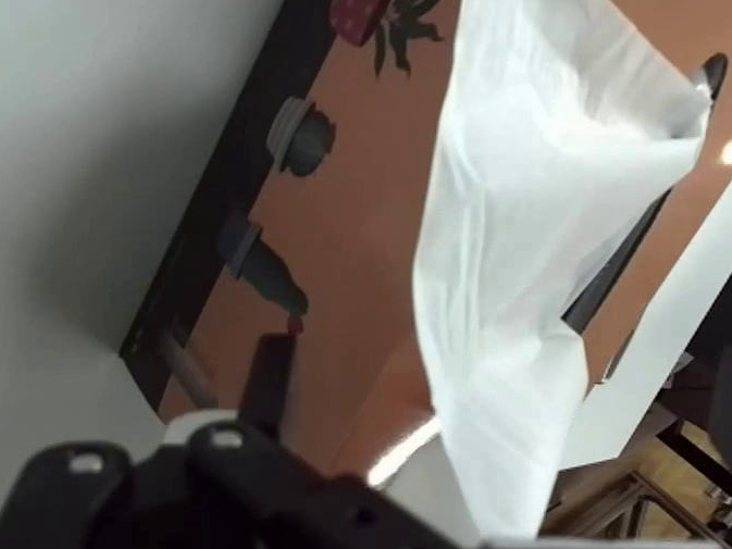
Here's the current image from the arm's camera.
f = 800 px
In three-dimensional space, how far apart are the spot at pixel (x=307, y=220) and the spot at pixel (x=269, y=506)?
16.3 cm.
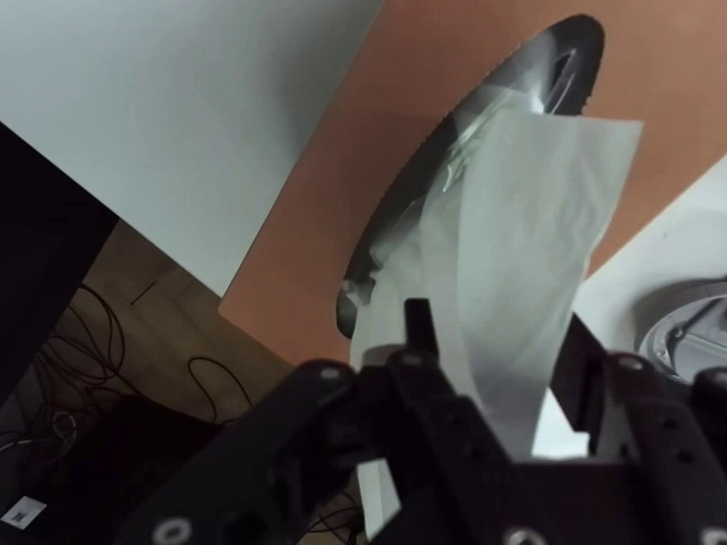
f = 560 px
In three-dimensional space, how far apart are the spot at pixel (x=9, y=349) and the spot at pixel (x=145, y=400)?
157.7 cm.
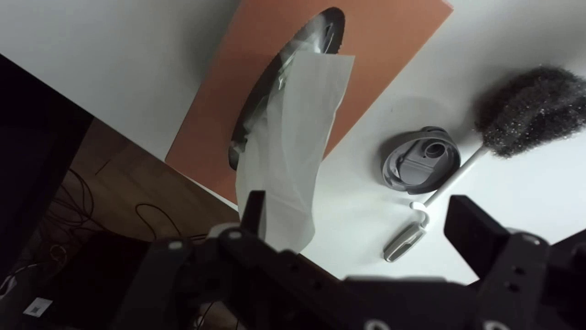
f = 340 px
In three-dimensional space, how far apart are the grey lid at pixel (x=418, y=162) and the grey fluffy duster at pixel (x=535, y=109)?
12.1 cm.
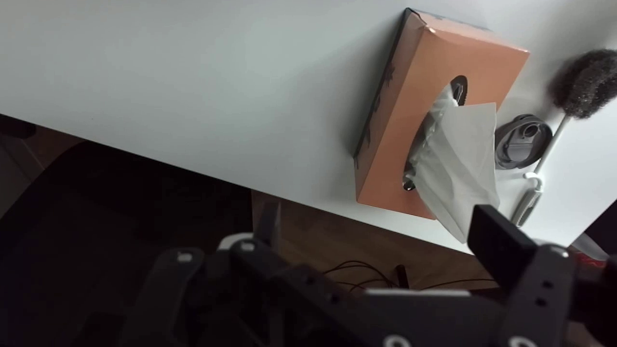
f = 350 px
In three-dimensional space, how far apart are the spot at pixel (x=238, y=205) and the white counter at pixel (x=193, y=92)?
25.3 cm.
